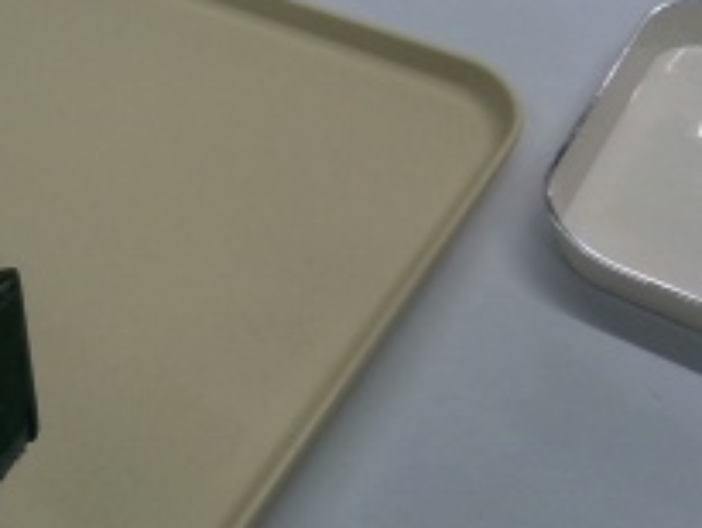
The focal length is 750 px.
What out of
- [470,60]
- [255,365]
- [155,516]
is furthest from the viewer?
[470,60]

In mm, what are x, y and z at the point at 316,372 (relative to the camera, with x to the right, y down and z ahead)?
(-9, 29, 199)

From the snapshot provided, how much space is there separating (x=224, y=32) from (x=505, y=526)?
0.710 ft

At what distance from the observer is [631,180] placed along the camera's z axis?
24.5 centimetres

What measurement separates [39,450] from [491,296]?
0.129 meters

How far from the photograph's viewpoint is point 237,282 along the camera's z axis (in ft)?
0.719

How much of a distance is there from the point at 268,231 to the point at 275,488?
8.5cm

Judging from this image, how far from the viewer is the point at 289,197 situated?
241 mm

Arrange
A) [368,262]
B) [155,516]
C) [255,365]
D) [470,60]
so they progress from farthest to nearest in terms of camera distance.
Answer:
[470,60]
[368,262]
[255,365]
[155,516]

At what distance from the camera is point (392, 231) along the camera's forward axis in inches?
9.04

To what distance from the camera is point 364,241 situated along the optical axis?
0.228m

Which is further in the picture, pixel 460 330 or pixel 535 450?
pixel 460 330

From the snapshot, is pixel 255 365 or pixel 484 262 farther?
pixel 484 262

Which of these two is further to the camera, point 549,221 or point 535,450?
point 549,221

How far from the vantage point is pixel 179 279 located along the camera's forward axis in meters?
0.220

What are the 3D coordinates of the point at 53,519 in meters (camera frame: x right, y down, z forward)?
(-0.071, 0.061, 0.175)

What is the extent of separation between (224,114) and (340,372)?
0.115m

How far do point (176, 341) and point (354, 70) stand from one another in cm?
13.1

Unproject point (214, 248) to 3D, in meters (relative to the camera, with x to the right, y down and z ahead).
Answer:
(-0.042, -0.005, 0.227)

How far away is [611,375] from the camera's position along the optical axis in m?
0.201

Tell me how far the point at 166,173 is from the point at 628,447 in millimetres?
164

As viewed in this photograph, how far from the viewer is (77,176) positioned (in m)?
0.248

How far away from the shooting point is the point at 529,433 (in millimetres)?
191
